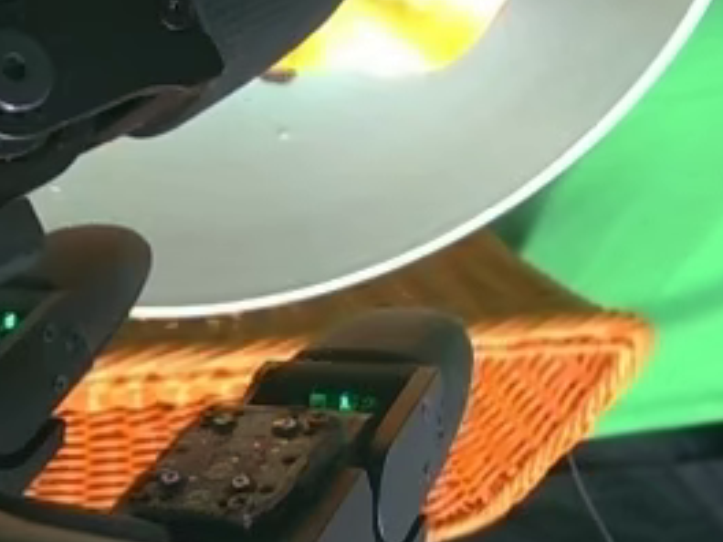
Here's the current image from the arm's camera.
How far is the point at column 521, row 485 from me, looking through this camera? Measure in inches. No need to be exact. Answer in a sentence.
The picture puts the point at column 521, row 485 at a depth of 20 in.

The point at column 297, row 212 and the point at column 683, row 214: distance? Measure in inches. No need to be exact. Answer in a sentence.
From the point at column 297, row 212 to the point at column 683, row 214 it is 11 in.

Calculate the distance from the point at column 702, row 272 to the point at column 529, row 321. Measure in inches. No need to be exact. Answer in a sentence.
The estimated distance from the point at column 529, row 321 to the point at column 702, row 272 is 9 in.

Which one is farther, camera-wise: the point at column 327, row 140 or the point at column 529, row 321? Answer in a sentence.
Comparing the point at column 529, row 321 and the point at column 327, row 140, the more distant object is the point at column 529, row 321.

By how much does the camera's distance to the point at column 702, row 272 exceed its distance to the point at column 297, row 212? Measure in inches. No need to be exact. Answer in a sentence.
The point at column 702, row 272 is more remote from the camera than the point at column 297, row 212 by 10 in.

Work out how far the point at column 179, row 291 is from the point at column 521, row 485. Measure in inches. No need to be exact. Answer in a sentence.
In the real scene, the point at column 179, row 291 and the point at column 521, row 485 are separated by 11 in, point to point.

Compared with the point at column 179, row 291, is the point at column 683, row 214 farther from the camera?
Yes

